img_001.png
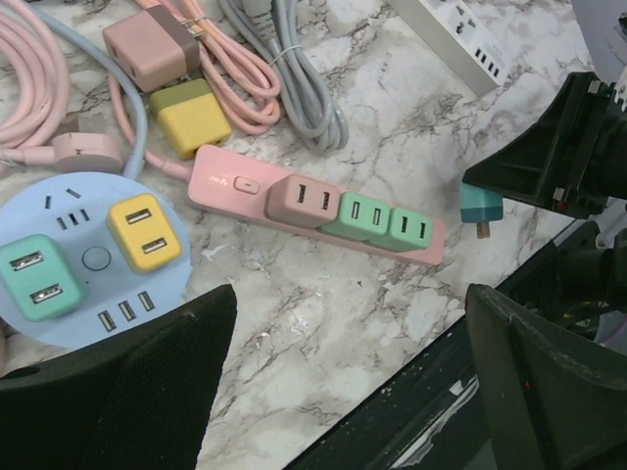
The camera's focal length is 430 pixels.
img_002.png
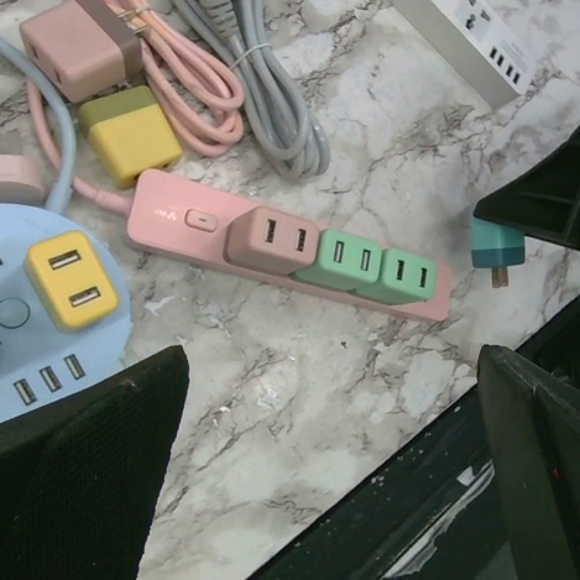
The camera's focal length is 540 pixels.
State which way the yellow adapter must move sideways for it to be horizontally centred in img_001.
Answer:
right
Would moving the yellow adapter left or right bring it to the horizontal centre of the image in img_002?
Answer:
right
